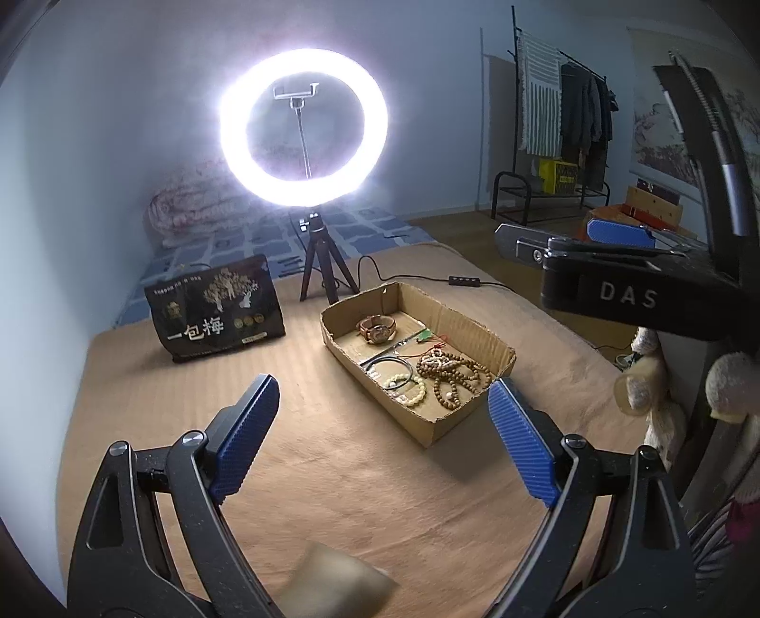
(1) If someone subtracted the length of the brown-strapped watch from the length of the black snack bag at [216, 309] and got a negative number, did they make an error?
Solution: yes
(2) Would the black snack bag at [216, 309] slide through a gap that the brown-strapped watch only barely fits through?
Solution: no
